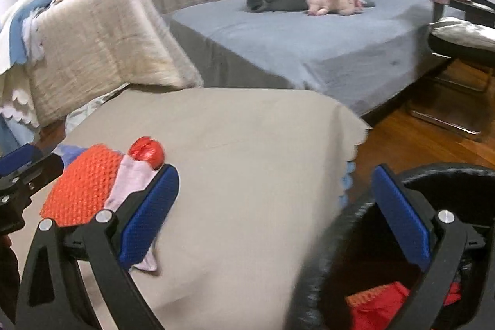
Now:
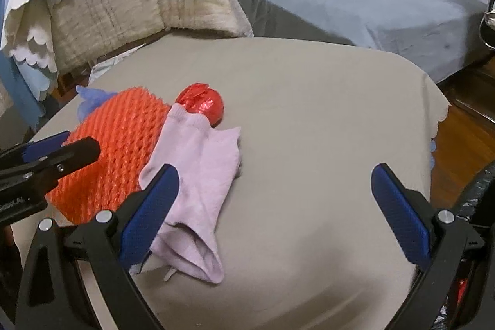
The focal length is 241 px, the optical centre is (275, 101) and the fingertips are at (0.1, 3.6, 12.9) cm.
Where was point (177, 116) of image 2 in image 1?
[127, 164]
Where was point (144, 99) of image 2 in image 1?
[105, 152]
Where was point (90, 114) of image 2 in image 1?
[70, 165]
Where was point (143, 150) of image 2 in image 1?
[106, 188]
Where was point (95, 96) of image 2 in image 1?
[71, 151]
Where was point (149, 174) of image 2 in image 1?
[112, 203]
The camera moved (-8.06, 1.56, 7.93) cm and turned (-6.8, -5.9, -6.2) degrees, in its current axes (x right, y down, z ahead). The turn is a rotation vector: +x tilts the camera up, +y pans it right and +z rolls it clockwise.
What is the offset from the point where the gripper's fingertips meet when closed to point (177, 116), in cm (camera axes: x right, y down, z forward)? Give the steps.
In image 1: (127, 164)
Lens distortion: too large to triangulate
Depth by eye ≈ 21.0 cm
Right of the camera ≈ -9.1 cm
Down from the camera ≈ 1.4 cm
From the fingertips = (right, down, depth) − fingertips = (-9.1, 1.4, 21.0) − (0.1, 3.6, 12.9) = (-9.2, -2.2, 8.1) cm
Between the fingers? no
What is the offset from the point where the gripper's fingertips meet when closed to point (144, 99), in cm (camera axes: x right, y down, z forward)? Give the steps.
In image 1: (105, 152)
Lens distortion: too large to triangulate
Depth by eye ≈ 19.8 cm
Right of the camera ≈ -12.1 cm
Down from the camera ≈ -0.2 cm
From the fingertips = (right, down, depth) − fingertips = (-12.1, -0.2, 19.8) − (0.1, 3.6, 12.9) = (-12.2, -3.8, 6.9) cm
Between the fingers? no
